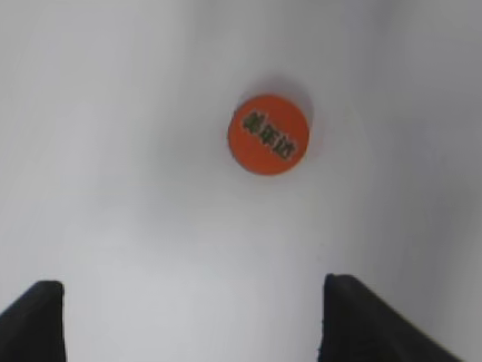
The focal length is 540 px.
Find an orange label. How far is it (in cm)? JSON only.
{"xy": [268, 133], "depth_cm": 17.8}
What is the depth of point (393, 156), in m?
0.20
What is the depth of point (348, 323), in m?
0.10
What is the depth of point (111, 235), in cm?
20.9
